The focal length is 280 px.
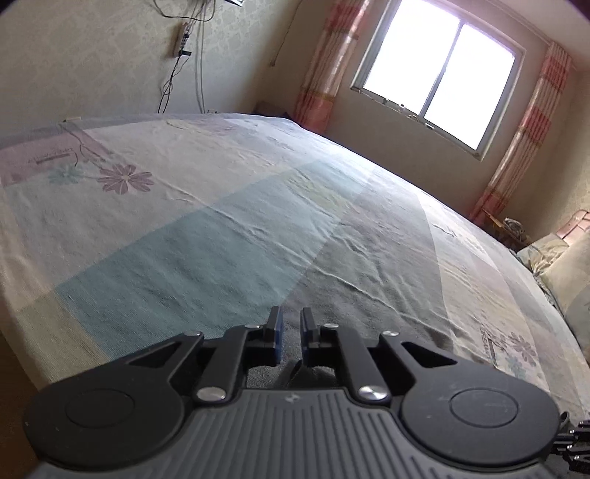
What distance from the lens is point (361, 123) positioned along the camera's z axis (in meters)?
2.331

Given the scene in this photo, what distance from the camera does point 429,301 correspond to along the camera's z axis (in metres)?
0.407

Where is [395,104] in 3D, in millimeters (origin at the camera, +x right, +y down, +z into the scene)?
(968, -1363, 2203)

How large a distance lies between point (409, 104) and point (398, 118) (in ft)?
0.762

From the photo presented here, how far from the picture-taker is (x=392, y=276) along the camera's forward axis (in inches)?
16.95

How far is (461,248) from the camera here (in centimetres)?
75.5

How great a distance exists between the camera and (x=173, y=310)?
23.0 centimetres

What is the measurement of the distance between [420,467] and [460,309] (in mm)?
496

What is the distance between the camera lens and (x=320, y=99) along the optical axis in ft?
7.196

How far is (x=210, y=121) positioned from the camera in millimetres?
857

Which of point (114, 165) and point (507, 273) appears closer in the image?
point (114, 165)

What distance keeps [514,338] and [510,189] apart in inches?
87.79

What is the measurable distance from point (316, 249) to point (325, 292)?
8.8 cm

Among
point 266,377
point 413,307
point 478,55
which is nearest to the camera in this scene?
point 266,377

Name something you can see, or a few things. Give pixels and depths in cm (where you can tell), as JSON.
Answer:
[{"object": "window", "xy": [438, 77]}, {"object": "bed", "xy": [258, 206], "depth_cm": 45.0}]

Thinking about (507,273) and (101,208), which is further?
(507,273)

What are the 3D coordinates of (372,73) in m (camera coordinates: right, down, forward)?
(0.784, -1.710, 2.210)

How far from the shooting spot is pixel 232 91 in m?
1.876
